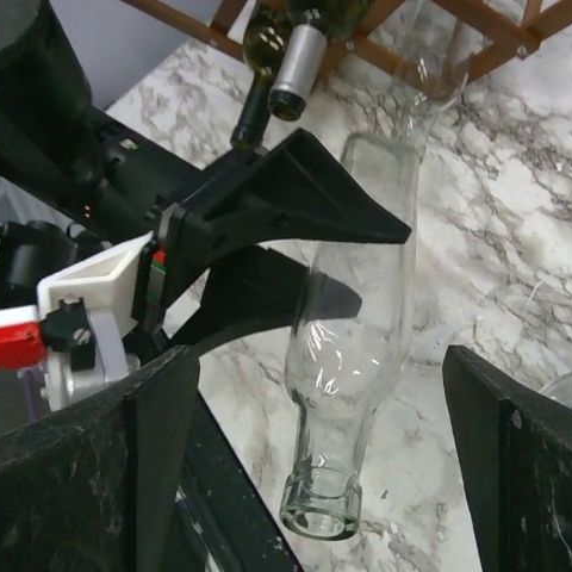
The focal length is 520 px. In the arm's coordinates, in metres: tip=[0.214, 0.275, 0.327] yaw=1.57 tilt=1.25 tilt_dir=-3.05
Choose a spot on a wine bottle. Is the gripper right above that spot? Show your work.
Wine bottle: pixel (269, 29)
Going straight down, the gripper lands at: (442, 440)
Gap right in the picture ≈ -0.118 m
Gap up in the picture ≈ 0.367 m
Picture right, in the arm's axes = (cos(yaw), sin(yaw)) = (cos(1.57), sin(1.57)) = (0.001, 1.000)
Picture up, in the arm's axes = (-sin(yaw), cos(yaw)) = (-1.000, 0.001)
Move = gap right × picture right + gap up × picture up = -0.118 × (0.001, 1.000) + 0.367 × (-1.000, 0.001) = (-0.367, -0.118) m
Goal = tip + move = (0.214, 0.275) + (-0.367, -0.118) = (-0.153, 0.157) m
Distance to move = √((-0.367)² + (-0.118)²) = 0.386 m
Lined up (within 0.02 m)? 0.386 ≥ 0.02, so no
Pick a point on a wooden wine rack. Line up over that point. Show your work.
Wooden wine rack: pixel (515, 38)
Going straight down, the gripper lands at: (442, 440)
Gap right in the picture ≈ 0.095 m
Gap up in the picture ≈ 0.304 m
Picture right, in the arm's axes = (cos(yaw), sin(yaw)) = (cos(1.57), sin(1.57)) = (0.001, 1.000)
Picture up, in the arm's axes = (-sin(yaw), cos(yaw)) = (-1.000, 0.001)
Move = gap right × picture right + gap up × picture up = 0.095 × (0.001, 1.000) + 0.304 × (-1.000, 0.001) = (-0.304, 0.095) m
Goal = tip + move = (0.214, 0.275) + (-0.304, 0.095) = (-0.090, 0.370) m
Distance to move = √((-0.304)² + 0.095²) = 0.318 m
Lined up before the move (within 0.02 m)? 0.318 ≥ 0.02, so no
